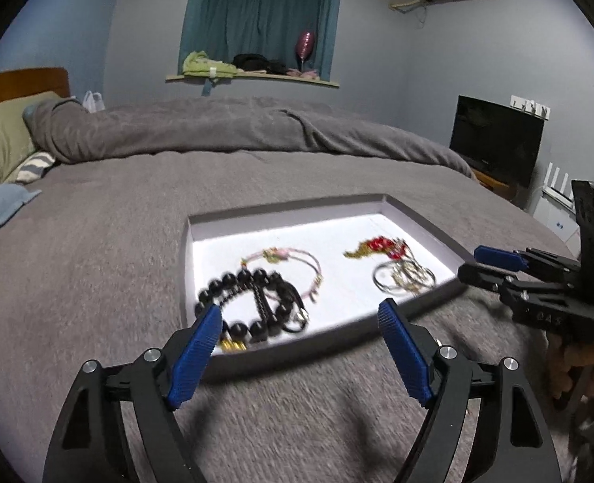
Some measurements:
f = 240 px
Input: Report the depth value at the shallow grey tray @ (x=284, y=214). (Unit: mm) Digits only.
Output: 313
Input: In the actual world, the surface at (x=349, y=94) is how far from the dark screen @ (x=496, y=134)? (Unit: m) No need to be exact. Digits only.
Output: 1.53
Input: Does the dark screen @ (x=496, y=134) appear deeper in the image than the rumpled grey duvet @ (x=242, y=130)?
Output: yep
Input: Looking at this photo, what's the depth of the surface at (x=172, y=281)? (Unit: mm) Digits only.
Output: 218
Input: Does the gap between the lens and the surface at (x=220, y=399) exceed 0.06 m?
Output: yep
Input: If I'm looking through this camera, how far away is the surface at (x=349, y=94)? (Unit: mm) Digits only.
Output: 2104
